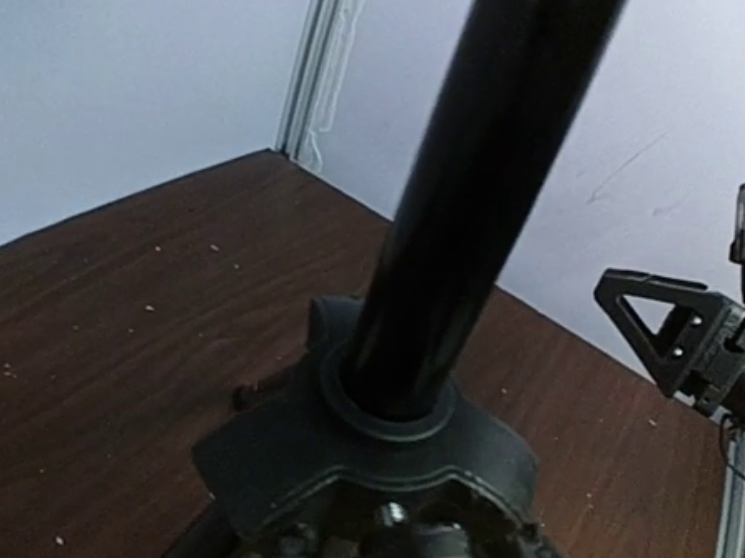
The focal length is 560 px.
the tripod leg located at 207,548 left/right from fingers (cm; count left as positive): 4.0
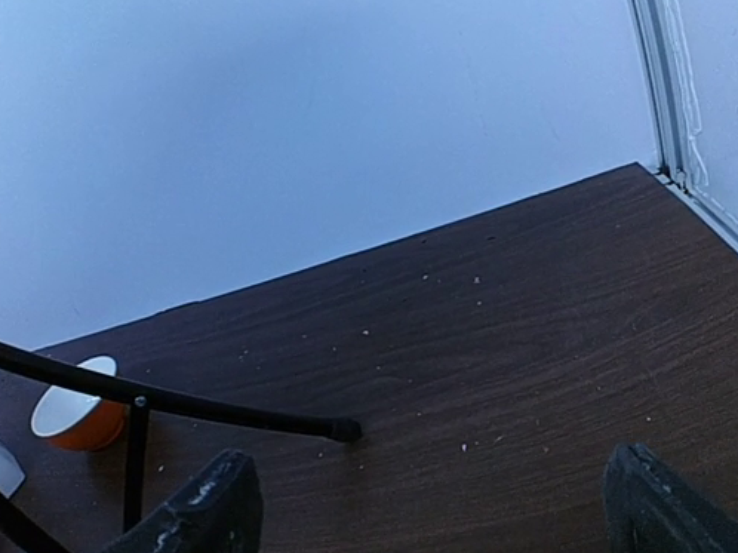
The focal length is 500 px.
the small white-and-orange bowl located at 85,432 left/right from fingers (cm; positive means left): 31.2
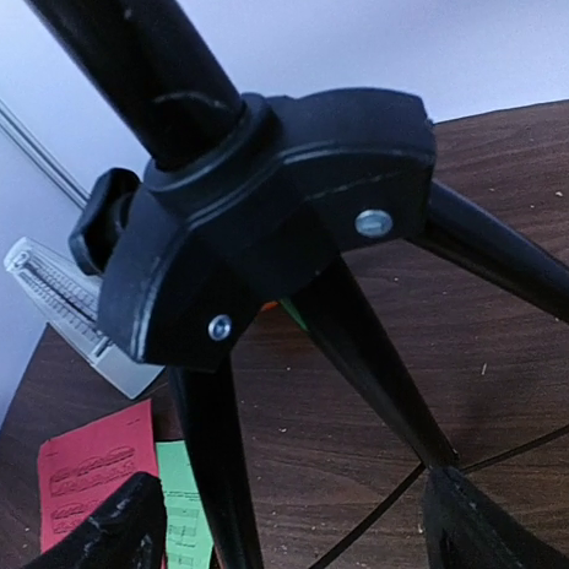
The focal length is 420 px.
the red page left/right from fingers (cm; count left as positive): 22.5
